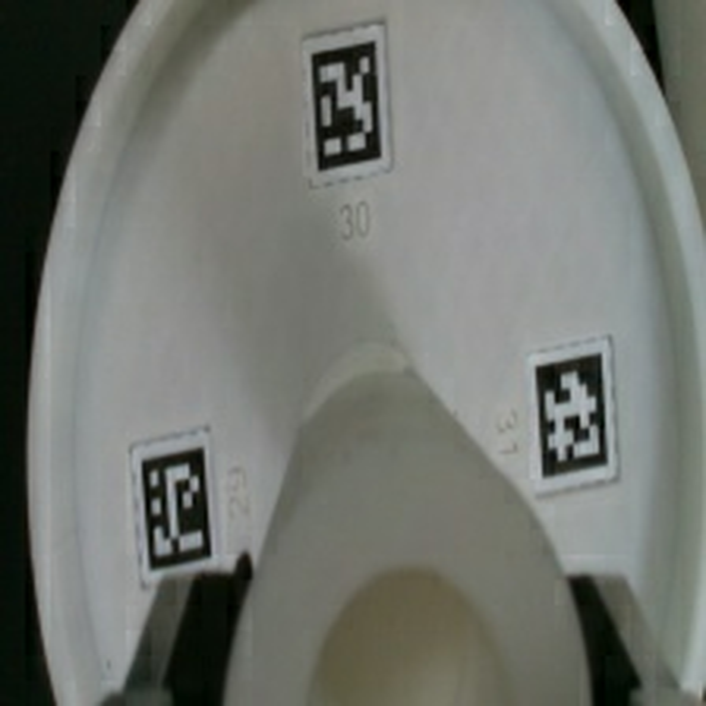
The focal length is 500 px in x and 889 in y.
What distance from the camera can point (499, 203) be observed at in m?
0.153

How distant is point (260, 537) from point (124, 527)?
0.043 metres

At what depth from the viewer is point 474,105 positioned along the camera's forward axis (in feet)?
0.498

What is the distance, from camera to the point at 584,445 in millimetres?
155

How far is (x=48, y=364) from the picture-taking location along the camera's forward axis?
5.63 inches

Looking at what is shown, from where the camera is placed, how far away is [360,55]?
5.96 inches

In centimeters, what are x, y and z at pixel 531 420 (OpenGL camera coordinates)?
(5.4, -1.3, -15.5)

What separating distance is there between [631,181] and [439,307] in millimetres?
61

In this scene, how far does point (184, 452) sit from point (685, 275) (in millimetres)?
153

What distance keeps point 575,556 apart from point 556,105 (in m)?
0.078

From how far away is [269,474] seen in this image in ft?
0.512

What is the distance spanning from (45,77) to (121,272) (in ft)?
0.140

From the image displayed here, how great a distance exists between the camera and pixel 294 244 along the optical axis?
0.154 meters

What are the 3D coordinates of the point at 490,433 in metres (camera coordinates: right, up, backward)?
(0.041, -0.015, -0.156)

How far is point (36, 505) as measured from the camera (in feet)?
0.471

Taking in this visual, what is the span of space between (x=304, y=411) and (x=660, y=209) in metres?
0.112

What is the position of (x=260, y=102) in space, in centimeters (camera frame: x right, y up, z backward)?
(-3.0, 4.2, -15.2)

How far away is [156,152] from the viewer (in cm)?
15.3
